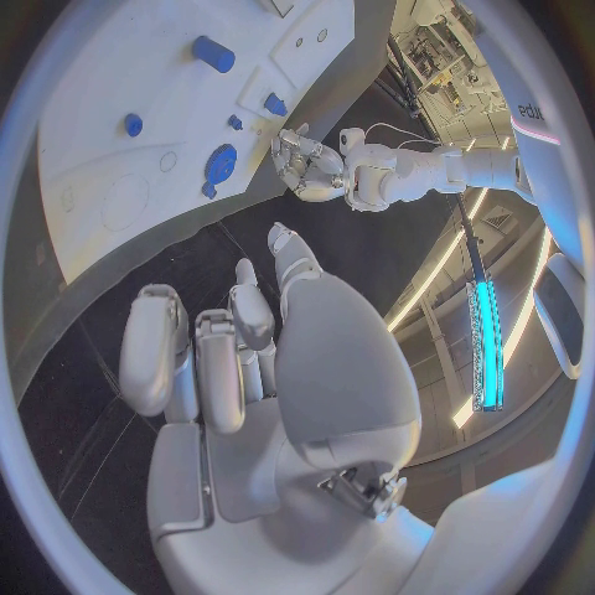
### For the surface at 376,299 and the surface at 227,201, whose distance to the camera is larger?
the surface at 376,299

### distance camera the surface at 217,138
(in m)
Around 0.188 meters.

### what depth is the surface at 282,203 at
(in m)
Roughly 0.933 meters from the viewpoint.

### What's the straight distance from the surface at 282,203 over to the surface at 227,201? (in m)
About 0.620 meters, straight-line.

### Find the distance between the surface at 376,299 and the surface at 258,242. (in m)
roughly 0.860 meters

